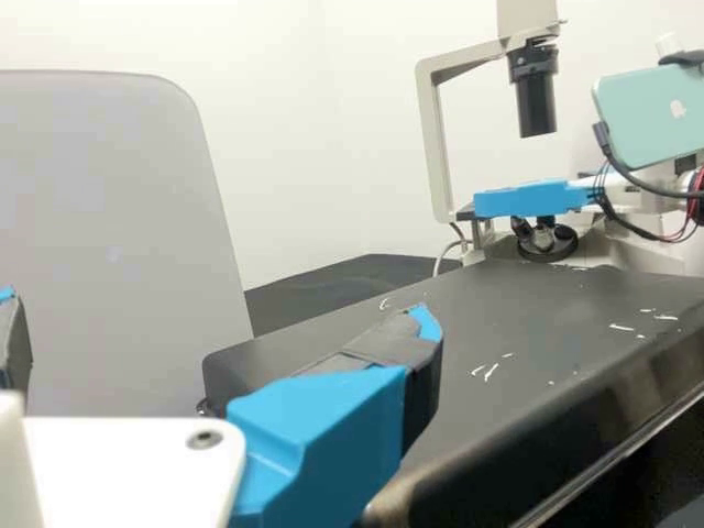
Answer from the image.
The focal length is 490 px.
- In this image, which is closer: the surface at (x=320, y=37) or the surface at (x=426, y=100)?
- The surface at (x=426, y=100).
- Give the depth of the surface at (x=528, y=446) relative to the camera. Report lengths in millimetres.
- 235 mm.
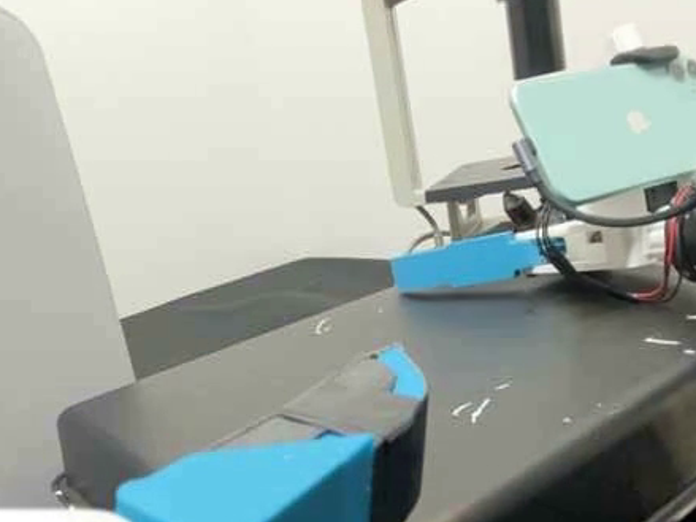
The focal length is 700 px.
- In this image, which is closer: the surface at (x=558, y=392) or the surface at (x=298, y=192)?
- The surface at (x=558, y=392).
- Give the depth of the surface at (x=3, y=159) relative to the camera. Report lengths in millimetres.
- 414 mm.
